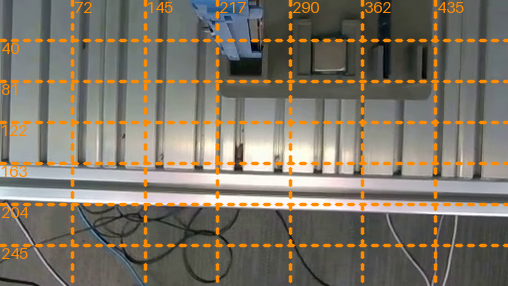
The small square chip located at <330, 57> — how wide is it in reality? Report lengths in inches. Approx. 1.2 inches
